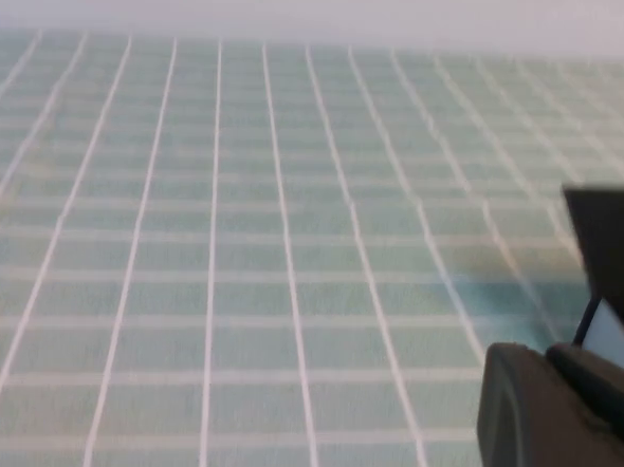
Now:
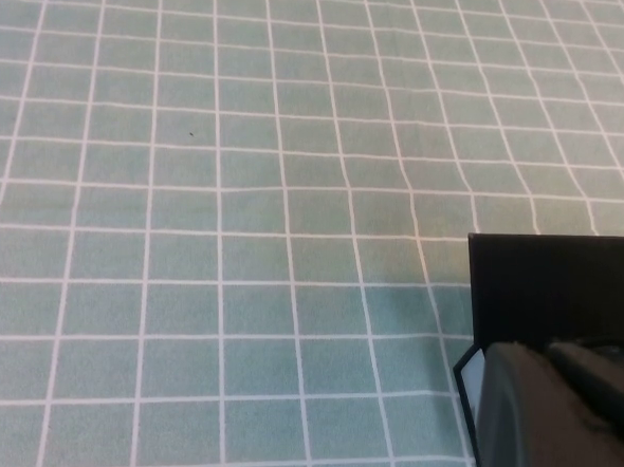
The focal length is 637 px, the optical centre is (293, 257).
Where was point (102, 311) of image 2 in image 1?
[167, 299]
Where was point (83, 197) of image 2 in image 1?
[147, 215]
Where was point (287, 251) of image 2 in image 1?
[360, 252]
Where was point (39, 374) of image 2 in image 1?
[99, 351]
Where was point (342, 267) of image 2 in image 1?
[422, 264]
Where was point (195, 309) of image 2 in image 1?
[267, 297]
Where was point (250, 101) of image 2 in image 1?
[307, 151]
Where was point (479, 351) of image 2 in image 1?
[600, 308]
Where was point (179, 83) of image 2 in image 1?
[238, 141]
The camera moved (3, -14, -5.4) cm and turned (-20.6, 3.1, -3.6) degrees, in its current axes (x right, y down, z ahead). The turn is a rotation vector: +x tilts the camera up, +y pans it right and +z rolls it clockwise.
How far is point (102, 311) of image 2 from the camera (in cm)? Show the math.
Match in image 1: (167, 299)
Lens distortion: small
Corrected for the turn = (167, 299) rotated by (20.6, -3.1, 3.6) degrees = (129, 54)
Shift in y = 54 − 311 = -257 px
Pixels from centre = 54 − 257 = -203 px
Depth = (focal length × move down − pixels from centre × move ahead) / shift = (637 × (-14) − (-203) × (-5.4)) / (-257) = (-8918 − 1096.2) / (-257) = -10014.2 / (-257) = 39.0 cm
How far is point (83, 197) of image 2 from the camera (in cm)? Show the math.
Match in image 1: (147, 215)
Lens distortion: small
Corrected for the turn = (147, 215) rotated by (20.6, -3.1, 3.6) degrees = (104, -46)
Shift in y = -46 − 197 = -243 px
Pixels from centre = -46 − 257 = -303 px
Depth = (focal length × move down − pixels from centre × move ahead) / shift = (637 × (-14) − (-303) × (-5.4)) / (-243) = (-8918 − 1636.2) / (-243) = -10554.2 / (-243) = 43.4 cm
